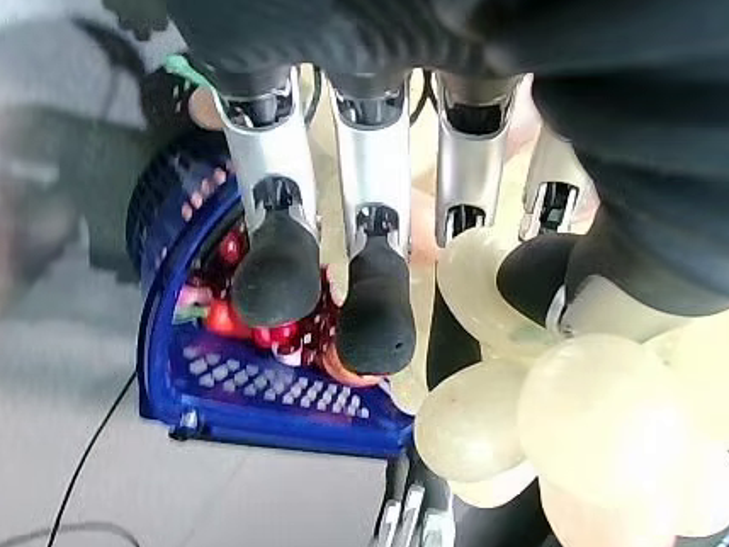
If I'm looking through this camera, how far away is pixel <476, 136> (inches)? 5.2
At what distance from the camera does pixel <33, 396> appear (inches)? 33.1
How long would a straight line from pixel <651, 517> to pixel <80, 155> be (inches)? 30.7
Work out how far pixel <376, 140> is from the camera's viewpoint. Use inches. 5.1
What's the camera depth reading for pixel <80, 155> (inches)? 28.6
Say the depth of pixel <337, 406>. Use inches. 26.0
